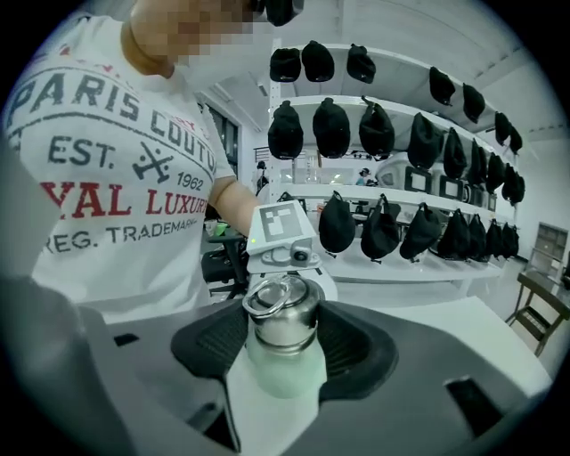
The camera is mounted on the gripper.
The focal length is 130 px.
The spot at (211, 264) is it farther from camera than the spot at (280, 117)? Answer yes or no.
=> yes
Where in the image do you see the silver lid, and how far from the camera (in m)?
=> (283, 311), 0.077 m
